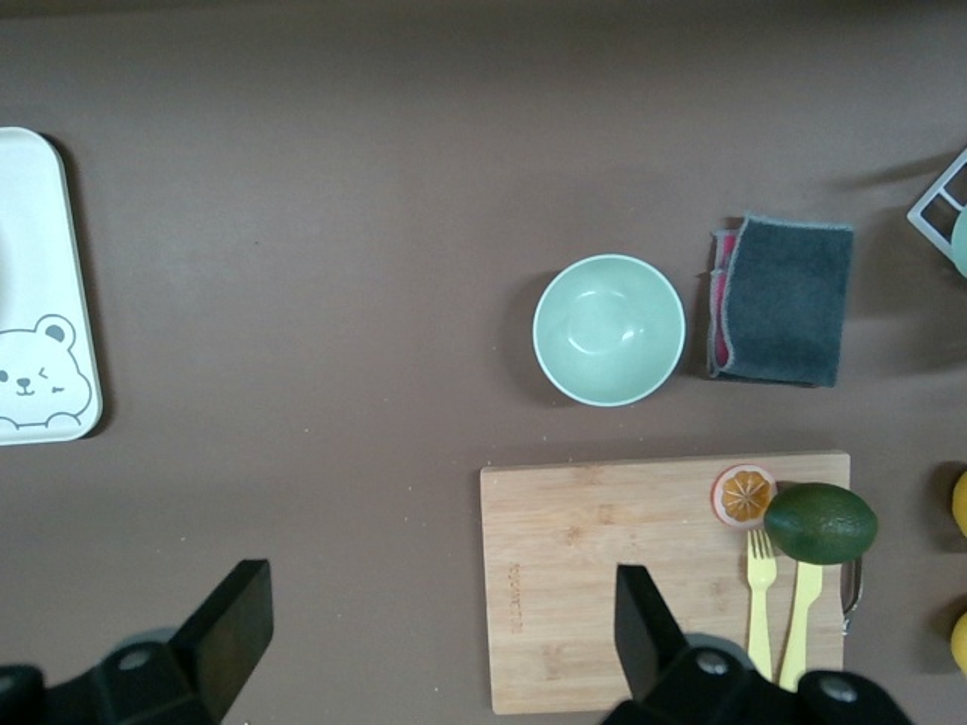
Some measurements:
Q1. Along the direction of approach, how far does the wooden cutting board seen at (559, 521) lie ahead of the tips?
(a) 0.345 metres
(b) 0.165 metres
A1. a

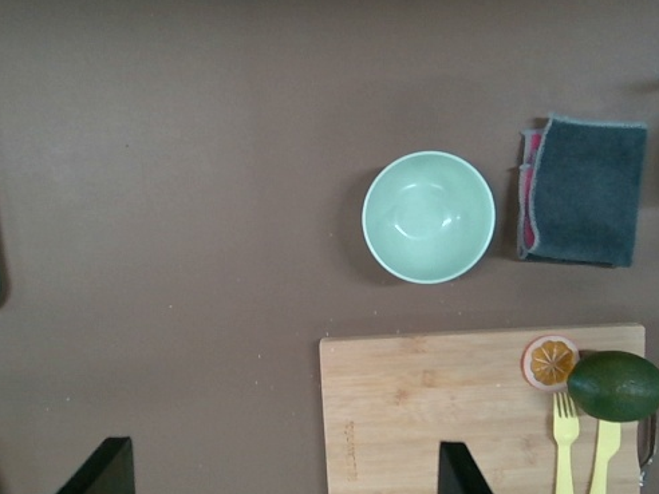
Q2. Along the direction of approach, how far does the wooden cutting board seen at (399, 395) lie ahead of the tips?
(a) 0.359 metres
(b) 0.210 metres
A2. a

